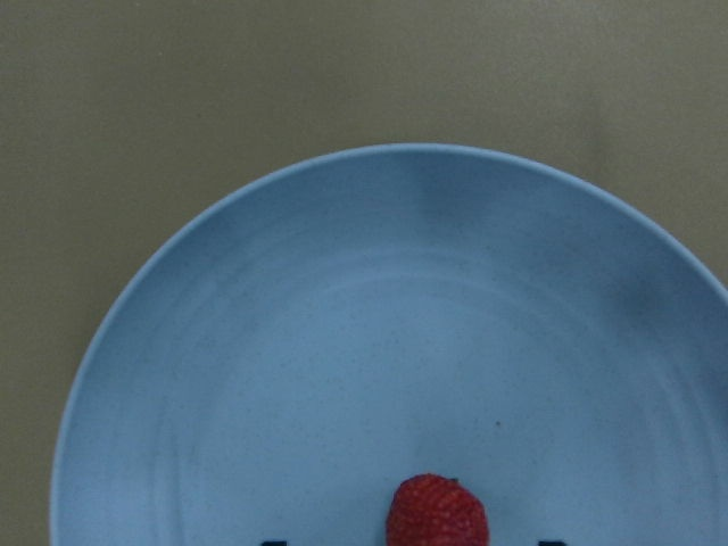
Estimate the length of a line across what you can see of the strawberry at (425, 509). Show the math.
Physical size ~ 3.1 cm
Edges: (389, 509), (484, 509)
Size in pixels = 484 - 389 = 95 px
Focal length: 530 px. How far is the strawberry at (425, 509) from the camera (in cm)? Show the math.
Depth = focal length * physical size / size in pixels = 530 * 3.1 / 95 = 17.3 cm
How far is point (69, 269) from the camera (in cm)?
19.9
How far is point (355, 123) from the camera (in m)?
0.192
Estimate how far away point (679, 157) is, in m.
0.179
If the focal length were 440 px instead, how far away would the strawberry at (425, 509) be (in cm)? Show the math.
Depth = focal length * physical size / size in pixels = 440 * 3.1 / 95 = 14.4 cm
